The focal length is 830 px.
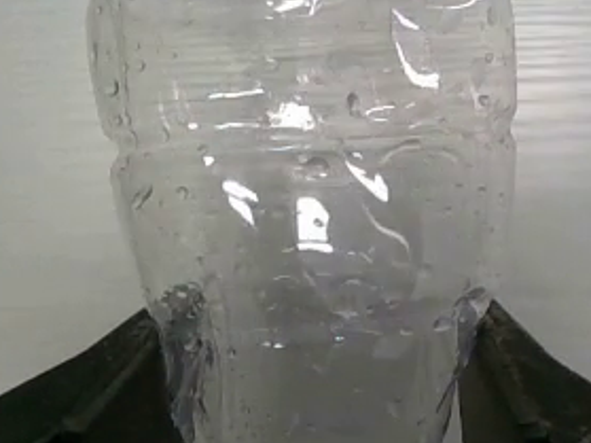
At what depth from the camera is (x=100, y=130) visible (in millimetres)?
207

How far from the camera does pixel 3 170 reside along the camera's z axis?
21.1 cm

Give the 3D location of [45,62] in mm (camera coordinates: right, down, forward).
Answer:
(-61, -39, 208)

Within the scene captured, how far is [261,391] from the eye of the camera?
0.12 meters

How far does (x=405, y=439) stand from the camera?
124mm

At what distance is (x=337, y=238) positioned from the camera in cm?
12.6

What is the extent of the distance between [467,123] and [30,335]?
119 millimetres

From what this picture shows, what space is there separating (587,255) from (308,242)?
99mm

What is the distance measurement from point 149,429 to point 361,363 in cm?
3.2

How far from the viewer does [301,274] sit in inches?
4.87

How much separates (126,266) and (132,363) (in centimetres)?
10.5

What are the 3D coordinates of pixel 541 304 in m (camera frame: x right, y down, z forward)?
(0.060, 0.020, 0.198)

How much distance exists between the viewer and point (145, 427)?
107 millimetres

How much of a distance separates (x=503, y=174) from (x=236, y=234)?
0.297 ft

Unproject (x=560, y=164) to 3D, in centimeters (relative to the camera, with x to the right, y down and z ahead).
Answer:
(6.4, -1.4, 19.6)

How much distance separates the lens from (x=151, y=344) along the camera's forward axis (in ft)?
0.38

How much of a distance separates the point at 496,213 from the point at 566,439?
0.394 ft

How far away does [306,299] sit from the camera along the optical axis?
0.12m
